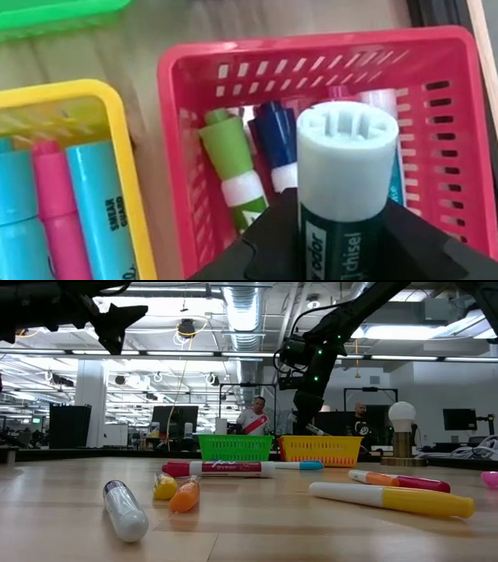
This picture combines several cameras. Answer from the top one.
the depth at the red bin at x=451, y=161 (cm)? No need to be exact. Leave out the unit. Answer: 15
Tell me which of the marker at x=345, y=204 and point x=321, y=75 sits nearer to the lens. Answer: marker at x=345, y=204
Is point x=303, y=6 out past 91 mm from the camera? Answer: Yes.
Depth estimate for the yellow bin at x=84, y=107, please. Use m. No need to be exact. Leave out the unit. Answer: 0.13
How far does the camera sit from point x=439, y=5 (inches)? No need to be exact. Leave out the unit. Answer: 7
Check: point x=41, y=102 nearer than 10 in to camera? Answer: Yes.
